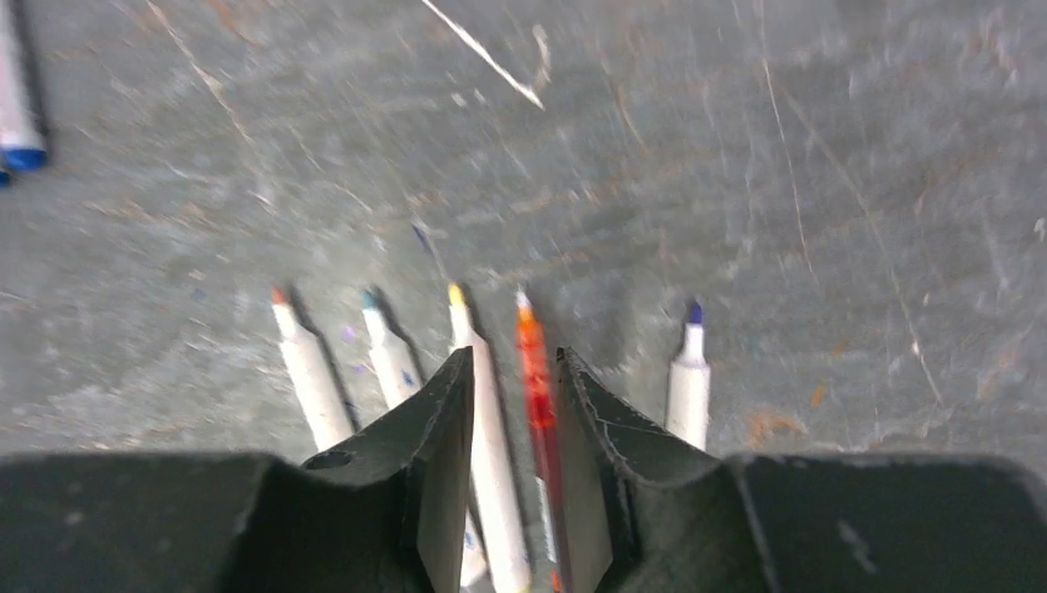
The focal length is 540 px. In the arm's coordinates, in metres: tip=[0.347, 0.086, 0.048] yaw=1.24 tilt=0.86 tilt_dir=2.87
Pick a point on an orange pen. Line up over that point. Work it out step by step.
Orange pen: pixel (529, 328)
Spot straight below the gripper: (524, 344)
Gap right in the picture ~ 0.002 m
Gap up in the picture ~ 0.005 m
Picture right, in the arm's axes = (cos(yaw), sin(yaw)) = (cos(1.24), sin(1.24)) = (0.325, 0.946)
Picture up, in the arm's axes = (-sin(yaw), cos(yaw)) = (-0.946, 0.325)
Move = gap right * picture right + gap up * picture up = 0.002 * (0.325, 0.946) + 0.005 * (-0.946, 0.325) = (-0.004, 0.004) m
New position = tip + move = (0.347, 0.086) + (-0.004, 0.004) = (0.343, 0.090) m
Length of the move = sqrt((-0.004)**2 + 0.004**2) = 0.006 m
Lined up already (within 0.02 m)? 0.006 < 0.02, so yes
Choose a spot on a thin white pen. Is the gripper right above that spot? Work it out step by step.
Thin white pen: pixel (492, 470)
Spot straight below the gripper: (524, 344)
Gap right in the picture ~ -0.011 m
Gap up in the picture ~ -0.043 m
Picture right, in the arm's axes = (cos(yaw), sin(yaw)) = (cos(1.24), sin(1.24)) = (0.325, 0.946)
Picture up, in the arm's axes = (-sin(yaw), cos(yaw)) = (-0.946, 0.325)
Move = gap right * picture right + gap up * picture up = -0.011 * (0.325, 0.946) + (-0.043) * (-0.946, 0.325) = (0.037, -0.024) m
New position = tip + move = (0.347, 0.086) + (0.037, -0.024) = (0.384, 0.062) m
Length of the move = sqrt(0.037**2 + (-0.024)**2) = 0.044 m
Lined up (within 0.02 m)? 0.044 >= 0.02, so no
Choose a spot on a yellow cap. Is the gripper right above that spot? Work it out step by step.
Yellow cap: pixel (456, 295)
Spot straight below the gripper: (524, 344)
Gap right in the picture ~ -0.024 m
Gap up in the picture ~ 0.016 m
Picture right, in the arm's axes = (cos(yaw), sin(yaw)) = (cos(1.24), sin(1.24)) = (0.325, 0.946)
Picture up, in the arm's axes = (-sin(yaw), cos(yaw)) = (-0.946, 0.325)
Move = gap right * picture right + gap up * picture up = -0.024 * (0.325, 0.946) + 0.016 * (-0.946, 0.325) = (-0.023, -0.018) m
New position = tip + move = (0.347, 0.086) + (-0.023, -0.018) = (0.324, 0.068) m
Length of the move = sqrt((-0.023)**2 + (-0.018)**2) = 0.029 m
Lined up (within 0.02 m)? 0.029 >= 0.02, so no
